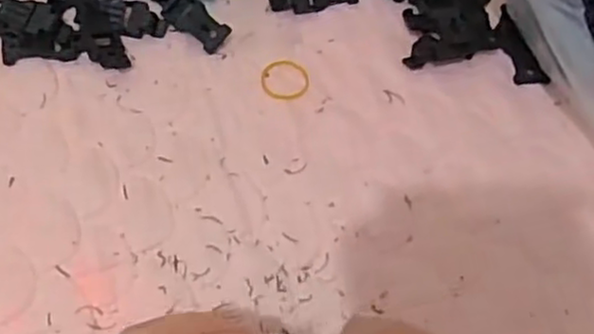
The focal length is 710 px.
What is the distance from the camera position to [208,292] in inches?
13.39

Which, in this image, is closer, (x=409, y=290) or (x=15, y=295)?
(x=15, y=295)

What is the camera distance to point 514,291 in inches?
14.37

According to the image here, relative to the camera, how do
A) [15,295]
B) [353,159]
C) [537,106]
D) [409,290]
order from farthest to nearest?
[537,106] → [353,159] → [409,290] → [15,295]

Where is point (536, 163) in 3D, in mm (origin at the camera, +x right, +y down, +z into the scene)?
(126, -4, 407)

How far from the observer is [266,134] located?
39.2 centimetres

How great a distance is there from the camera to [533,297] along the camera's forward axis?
36.4cm

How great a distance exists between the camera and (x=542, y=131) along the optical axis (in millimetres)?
422

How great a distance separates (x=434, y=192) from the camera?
389 millimetres

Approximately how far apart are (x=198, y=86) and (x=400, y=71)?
12.1cm

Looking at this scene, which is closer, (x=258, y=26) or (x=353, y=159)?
(x=353, y=159)

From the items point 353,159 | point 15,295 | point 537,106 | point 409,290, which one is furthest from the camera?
point 537,106

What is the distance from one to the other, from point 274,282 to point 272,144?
0.260 ft

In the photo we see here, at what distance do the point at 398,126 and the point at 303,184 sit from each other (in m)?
0.069

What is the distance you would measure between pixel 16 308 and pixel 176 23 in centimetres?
19.7

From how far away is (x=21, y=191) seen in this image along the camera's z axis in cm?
35.4

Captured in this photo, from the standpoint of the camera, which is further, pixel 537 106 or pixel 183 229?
pixel 537 106

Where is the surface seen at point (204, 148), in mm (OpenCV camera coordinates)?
(-51, -10, 382)

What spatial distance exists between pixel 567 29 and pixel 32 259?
0.298 meters

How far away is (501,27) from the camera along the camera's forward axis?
458mm

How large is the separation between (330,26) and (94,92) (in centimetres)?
15.4

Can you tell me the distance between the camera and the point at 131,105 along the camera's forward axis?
15.42 inches

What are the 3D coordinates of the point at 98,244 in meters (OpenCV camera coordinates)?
(-0.099, 0.039, 0.344)
